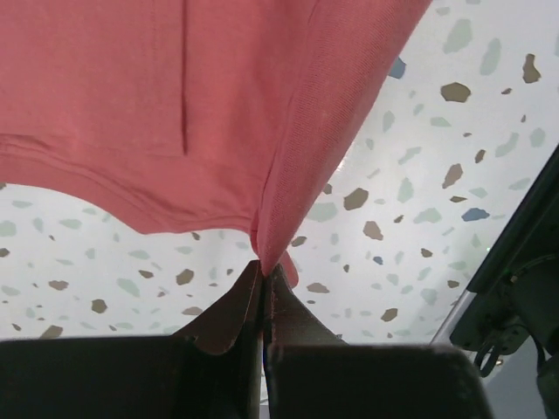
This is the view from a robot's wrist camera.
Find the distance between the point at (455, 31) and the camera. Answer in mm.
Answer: ~203 mm
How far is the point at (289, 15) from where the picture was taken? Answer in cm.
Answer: ~19.6 cm
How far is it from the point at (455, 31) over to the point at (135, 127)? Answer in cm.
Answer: ~21.2 cm
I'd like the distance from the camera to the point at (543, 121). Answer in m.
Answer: ~0.232 m
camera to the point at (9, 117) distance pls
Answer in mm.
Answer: ~222 mm
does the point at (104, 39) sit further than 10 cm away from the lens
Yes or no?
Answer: yes
